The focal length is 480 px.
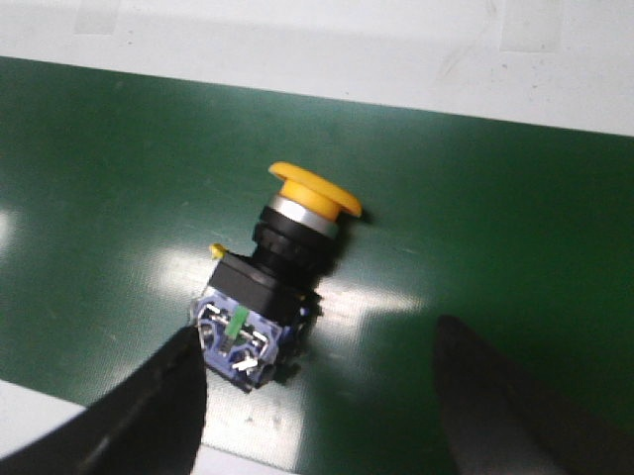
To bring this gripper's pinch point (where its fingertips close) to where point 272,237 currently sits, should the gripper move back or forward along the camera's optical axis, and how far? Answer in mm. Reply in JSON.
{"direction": "forward", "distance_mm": 49}

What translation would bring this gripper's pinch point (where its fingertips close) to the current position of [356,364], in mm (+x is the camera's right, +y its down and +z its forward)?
(13, 20, 65)

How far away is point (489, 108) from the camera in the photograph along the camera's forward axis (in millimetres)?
201

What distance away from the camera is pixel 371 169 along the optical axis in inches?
7.71

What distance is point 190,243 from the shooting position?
0.203 meters

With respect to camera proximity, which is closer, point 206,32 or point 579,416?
point 579,416

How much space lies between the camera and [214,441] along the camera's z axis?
7.34 inches

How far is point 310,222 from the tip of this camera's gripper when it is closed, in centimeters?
5.9

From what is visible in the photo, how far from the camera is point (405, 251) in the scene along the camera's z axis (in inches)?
7.37

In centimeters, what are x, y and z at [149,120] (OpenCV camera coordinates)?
(-7.7, -4.8, 21.9)

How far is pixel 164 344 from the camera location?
0.336ft

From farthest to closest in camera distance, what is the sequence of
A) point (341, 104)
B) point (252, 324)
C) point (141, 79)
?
point (141, 79), point (341, 104), point (252, 324)

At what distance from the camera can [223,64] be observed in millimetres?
228

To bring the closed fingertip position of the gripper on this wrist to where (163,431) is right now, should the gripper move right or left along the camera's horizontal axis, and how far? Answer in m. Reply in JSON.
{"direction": "left", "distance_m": 0.029}

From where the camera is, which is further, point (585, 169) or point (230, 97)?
point (230, 97)

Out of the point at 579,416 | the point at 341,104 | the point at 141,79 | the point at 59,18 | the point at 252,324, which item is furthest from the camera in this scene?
the point at 59,18

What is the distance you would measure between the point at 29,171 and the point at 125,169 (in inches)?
1.87

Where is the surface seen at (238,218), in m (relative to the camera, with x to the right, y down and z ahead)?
(-0.034, -0.004, 0.202)

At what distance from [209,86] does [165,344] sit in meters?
0.145

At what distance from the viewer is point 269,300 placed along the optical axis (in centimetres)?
15.9

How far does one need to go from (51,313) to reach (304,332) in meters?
0.110

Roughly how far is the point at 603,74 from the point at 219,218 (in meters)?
0.168

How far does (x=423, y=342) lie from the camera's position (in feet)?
0.588

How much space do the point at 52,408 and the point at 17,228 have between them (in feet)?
0.263

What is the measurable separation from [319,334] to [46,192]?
0.140 meters

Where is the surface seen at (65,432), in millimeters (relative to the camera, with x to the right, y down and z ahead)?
(-38, 31, 73)

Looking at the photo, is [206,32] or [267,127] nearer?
[267,127]
